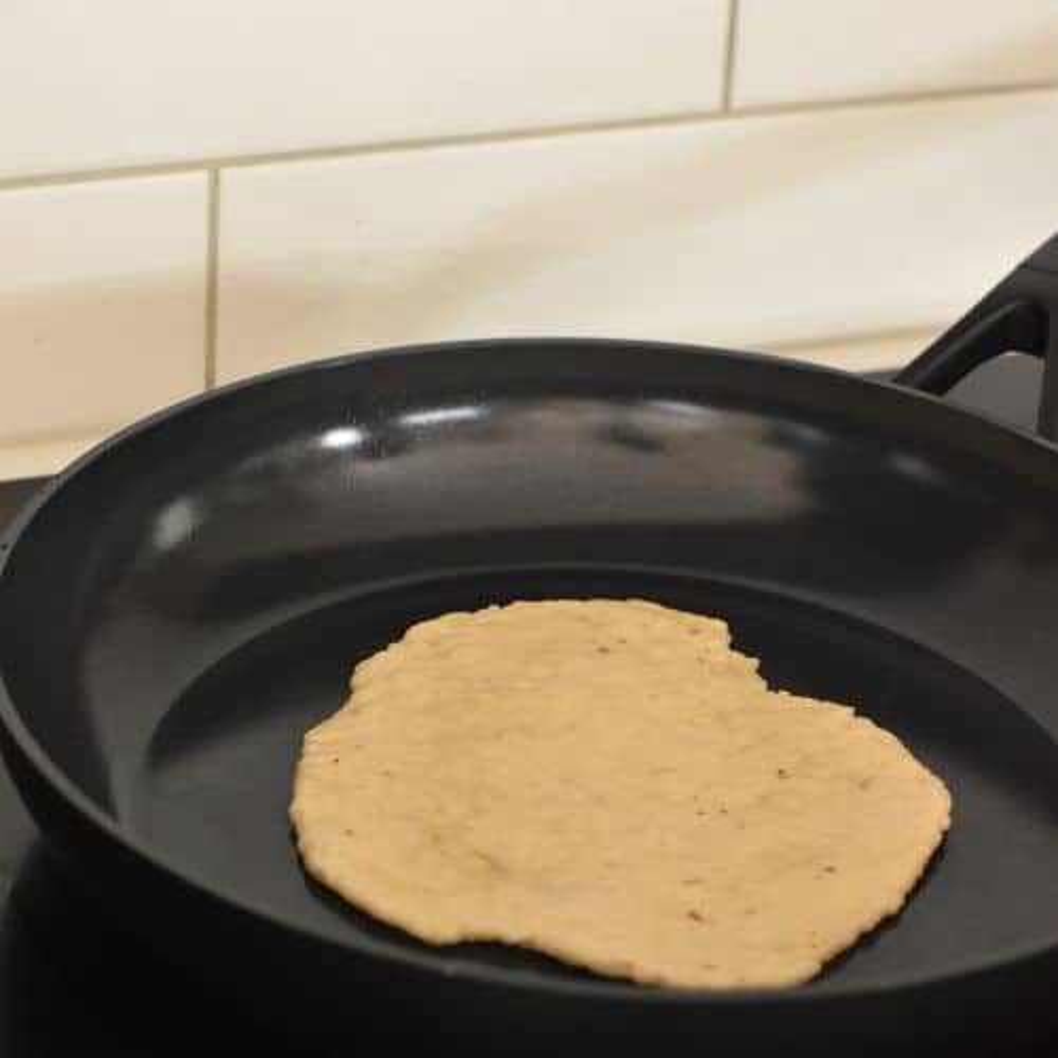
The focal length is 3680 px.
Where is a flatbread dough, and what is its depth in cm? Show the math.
Position in the image: (614, 798)
Opposite edges: (303, 754), (938, 843)
Size in pixels = sqrt((938 - 303)^2 + (843 - 754)^2) = 641 px
Physical size: about 15.5 cm
Distance from the camera = focal length * physical size / size in pixels = 3680 * 15.5 / 641 = 89.0 cm
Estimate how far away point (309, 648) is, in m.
0.953
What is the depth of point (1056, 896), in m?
0.871
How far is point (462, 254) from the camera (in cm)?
109.2
